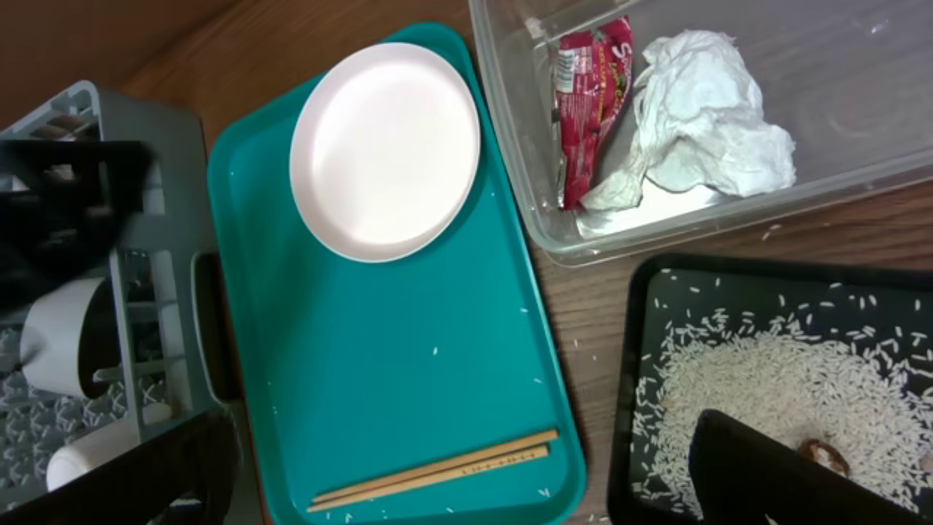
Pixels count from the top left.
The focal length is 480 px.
Find the true width of the round pale plate.

Somewhere near 18.8 cm.

Which has more distance from the camera: the red wrapper or the white tissue?

the red wrapper

What's the range from the camera to the round pale plate?

That's 41.6 cm.

